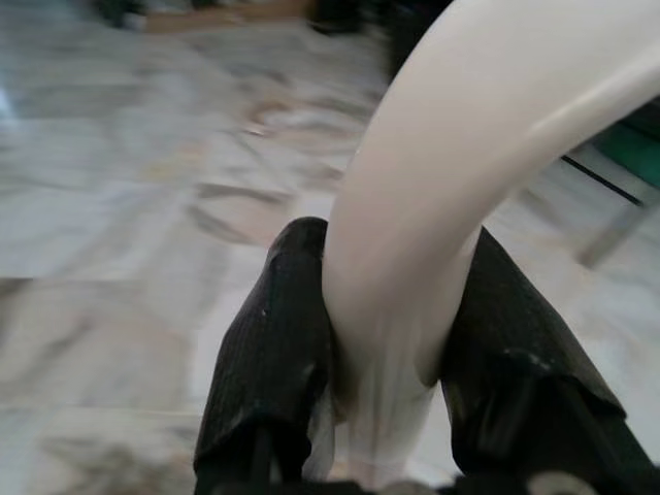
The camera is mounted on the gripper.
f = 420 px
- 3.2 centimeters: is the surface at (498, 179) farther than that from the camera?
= Yes
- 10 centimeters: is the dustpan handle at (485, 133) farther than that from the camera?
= No
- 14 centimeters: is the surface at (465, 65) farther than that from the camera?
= No
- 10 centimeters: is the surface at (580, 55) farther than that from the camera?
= No
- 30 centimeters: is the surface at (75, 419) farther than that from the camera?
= Yes
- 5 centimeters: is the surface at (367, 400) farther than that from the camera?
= Yes
